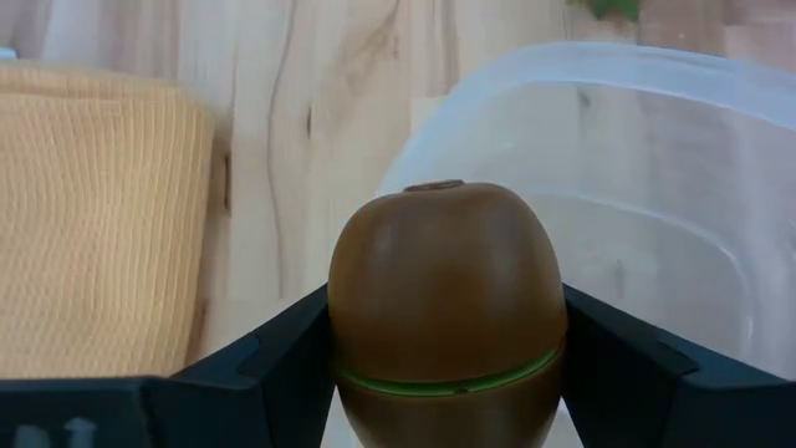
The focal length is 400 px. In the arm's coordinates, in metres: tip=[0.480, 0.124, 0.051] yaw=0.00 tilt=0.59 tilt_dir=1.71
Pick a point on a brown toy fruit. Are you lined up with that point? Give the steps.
Brown toy fruit: pixel (449, 310)
Spot straight below the gripper: (439, 298)
Error right in the image ≈ 0.002 m
Error up in the image ≈ -0.005 m
Image right, in the arm's axes = (cos(yaw), sin(yaw)) = (cos(0.00), sin(0.00)) = (1.000, 0.000)
Image up, in the arm's axes = (-sin(yaw), cos(yaw)) = (0.000, 1.000)
Move = error right × image right + error up × image up = 0.002 × (1.000, 0.000) + (-0.005) × (0.000, 1.000) = (0.002, -0.005) m
Target = tip + move = (0.480, 0.124) + (0.002, -0.005) = (0.482, 0.119) m
Distance to move = √(0.002² + (-0.005)²) = 0.005 m
Lined up (within 0.02 m)? 0.005 < 0.02, so yes
